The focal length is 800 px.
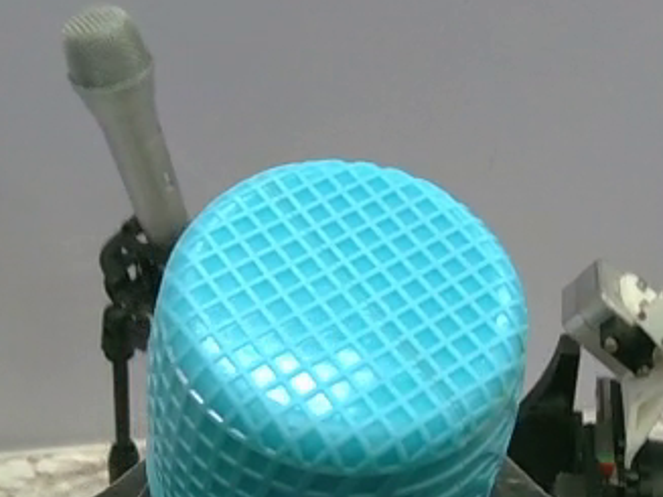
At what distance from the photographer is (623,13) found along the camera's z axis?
2.190 feet

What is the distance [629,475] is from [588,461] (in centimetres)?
2.2

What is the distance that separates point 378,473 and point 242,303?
0.021m

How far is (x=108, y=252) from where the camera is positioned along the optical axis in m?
0.567

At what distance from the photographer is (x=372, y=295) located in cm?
7.8

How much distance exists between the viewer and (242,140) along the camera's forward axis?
65.6 centimetres

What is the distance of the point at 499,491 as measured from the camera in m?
0.103

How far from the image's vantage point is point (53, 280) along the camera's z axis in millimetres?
689

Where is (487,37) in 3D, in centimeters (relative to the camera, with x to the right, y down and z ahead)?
(12.6, -16.6, 65.4)

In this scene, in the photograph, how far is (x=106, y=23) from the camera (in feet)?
1.499

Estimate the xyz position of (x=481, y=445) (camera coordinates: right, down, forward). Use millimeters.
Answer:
(15, 19, 75)

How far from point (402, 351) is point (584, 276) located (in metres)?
0.294

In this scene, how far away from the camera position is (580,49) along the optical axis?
2.225 ft

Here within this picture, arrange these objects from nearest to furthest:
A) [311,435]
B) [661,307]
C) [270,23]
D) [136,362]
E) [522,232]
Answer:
1. [311,435]
2. [661,307]
3. [270,23]
4. [136,362]
5. [522,232]

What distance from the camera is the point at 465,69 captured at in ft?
2.179

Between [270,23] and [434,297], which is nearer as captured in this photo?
[434,297]

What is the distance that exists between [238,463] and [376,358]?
0.016 metres

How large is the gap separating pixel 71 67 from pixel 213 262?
0.419 m

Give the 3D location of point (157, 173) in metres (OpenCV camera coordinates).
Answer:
(-0.109, -0.046, 0.517)

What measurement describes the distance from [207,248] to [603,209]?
2.474ft

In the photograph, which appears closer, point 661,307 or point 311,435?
point 311,435

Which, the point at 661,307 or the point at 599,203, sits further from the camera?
the point at 599,203

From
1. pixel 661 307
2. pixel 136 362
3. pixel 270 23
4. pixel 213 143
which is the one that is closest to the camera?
pixel 661 307
